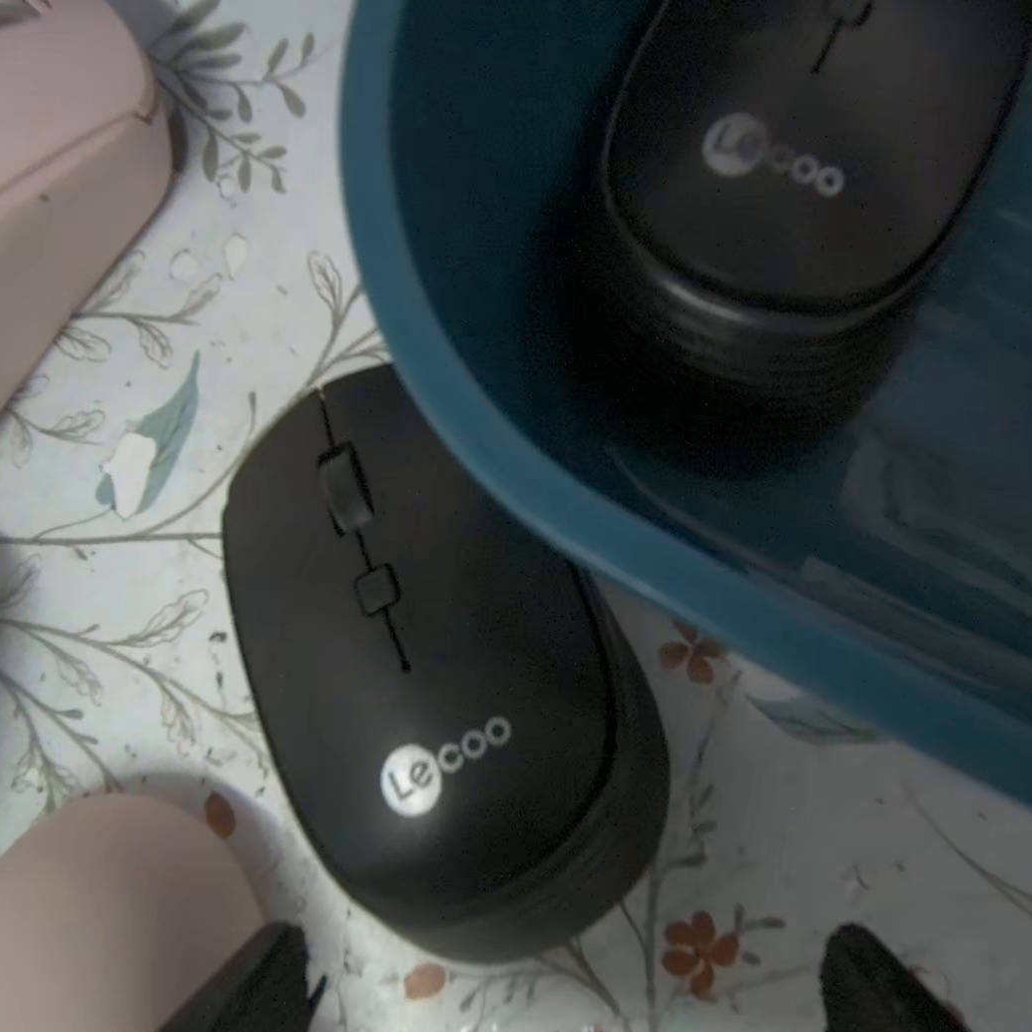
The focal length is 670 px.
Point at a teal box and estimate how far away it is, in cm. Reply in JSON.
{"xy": [961, 644], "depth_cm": 11.9}
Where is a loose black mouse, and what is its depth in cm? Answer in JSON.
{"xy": [445, 673], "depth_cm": 9.9}
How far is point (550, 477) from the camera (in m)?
0.06
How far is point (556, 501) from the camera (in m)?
0.06
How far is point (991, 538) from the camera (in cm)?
12.1
